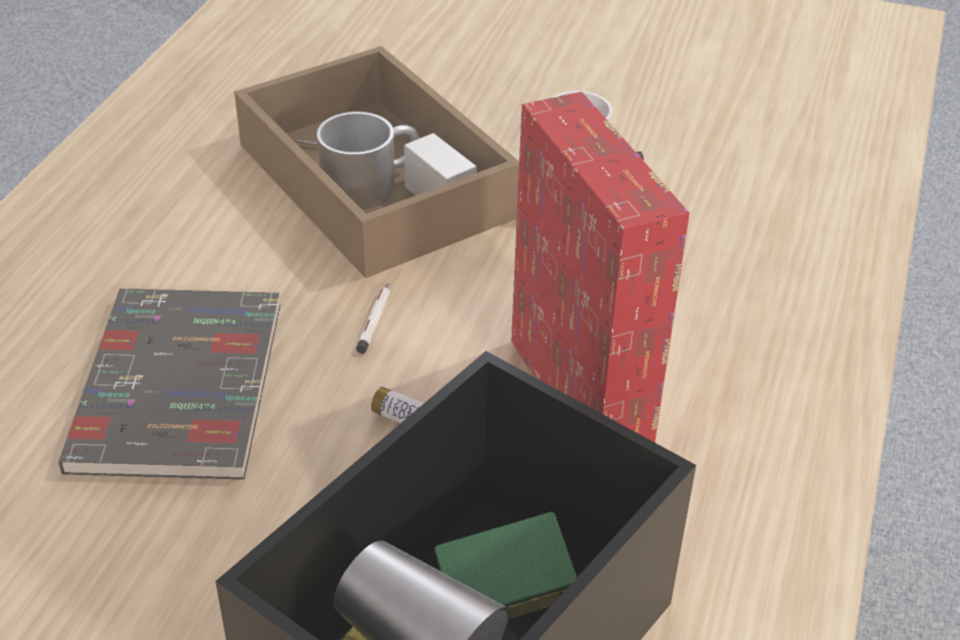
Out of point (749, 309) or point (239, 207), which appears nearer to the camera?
point (749, 309)

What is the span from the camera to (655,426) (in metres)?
1.21

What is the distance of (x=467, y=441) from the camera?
1.11m

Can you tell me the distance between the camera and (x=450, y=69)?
1747 mm

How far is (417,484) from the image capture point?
3.510ft

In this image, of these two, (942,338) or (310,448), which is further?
(942,338)

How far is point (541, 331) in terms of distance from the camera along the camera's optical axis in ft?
4.13

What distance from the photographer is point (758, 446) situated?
1245 mm

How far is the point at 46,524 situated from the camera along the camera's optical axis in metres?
1.16

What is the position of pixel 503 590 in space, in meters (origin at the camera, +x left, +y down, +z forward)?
(-0.017, 0.200, 0.983)

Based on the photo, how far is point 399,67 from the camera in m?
1.60

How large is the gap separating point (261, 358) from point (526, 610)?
0.43 meters

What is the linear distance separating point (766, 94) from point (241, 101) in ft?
2.19

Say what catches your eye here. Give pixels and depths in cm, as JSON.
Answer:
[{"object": "mug", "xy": [361, 168], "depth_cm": 147.1}, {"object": "marker", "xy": [373, 320], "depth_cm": 135.4}]

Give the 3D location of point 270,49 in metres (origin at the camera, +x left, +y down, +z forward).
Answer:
(0.280, -0.361, 1.778)

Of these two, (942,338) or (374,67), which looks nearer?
(374,67)

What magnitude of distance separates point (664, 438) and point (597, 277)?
0.22 meters

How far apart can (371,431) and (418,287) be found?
215 mm
